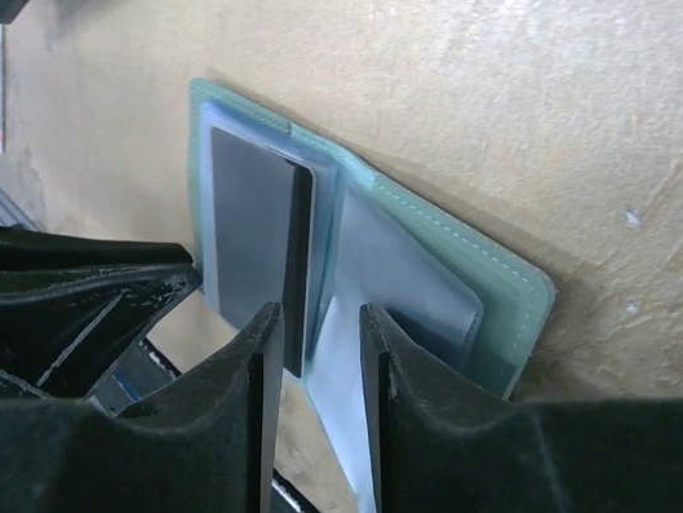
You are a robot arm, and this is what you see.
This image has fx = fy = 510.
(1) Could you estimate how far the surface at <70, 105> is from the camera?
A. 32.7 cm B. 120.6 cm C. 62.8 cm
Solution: A.
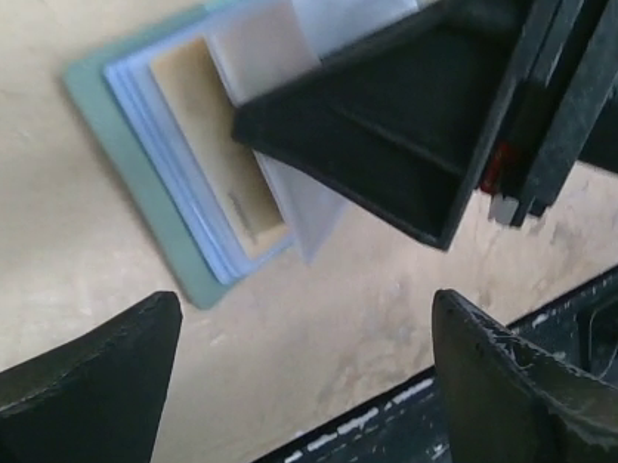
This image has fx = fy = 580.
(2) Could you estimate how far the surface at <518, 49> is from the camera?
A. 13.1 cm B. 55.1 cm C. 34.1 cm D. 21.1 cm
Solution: A.
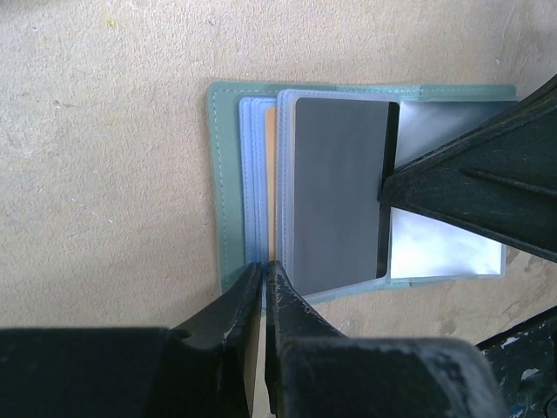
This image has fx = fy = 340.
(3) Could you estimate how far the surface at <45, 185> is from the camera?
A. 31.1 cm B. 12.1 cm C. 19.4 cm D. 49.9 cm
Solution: B.
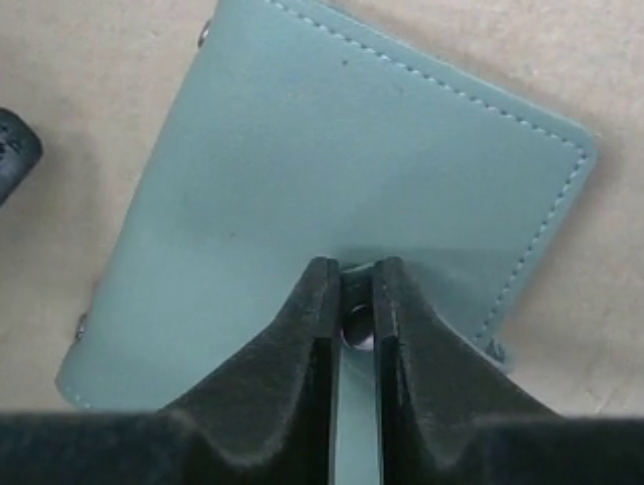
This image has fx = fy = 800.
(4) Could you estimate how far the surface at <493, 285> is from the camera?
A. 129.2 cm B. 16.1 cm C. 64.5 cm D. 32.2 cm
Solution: B.
